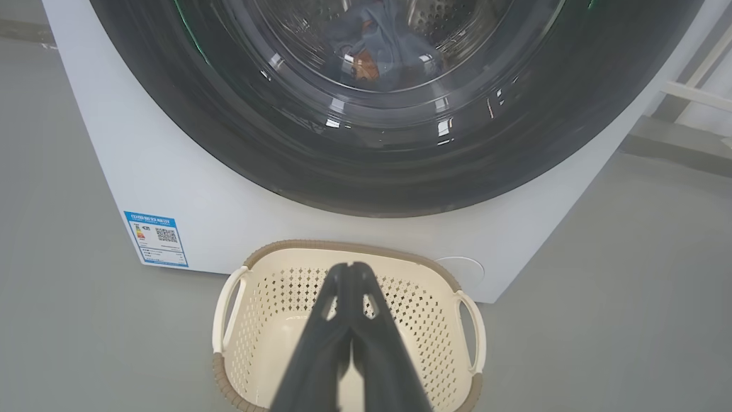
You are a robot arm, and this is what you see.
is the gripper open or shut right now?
the gripper looks closed, with its tips together.
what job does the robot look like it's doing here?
it looks like it's doing laundry, probably moving clothes between the washer and a basket.
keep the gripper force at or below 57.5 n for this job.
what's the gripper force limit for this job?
57.5 n
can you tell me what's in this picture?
a dark gripper points toward a white front-loading machine with some bluish fabric in its drum, and a cream basket with holes sits on the grey floor in front of it.
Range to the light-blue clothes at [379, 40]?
35.8 cm
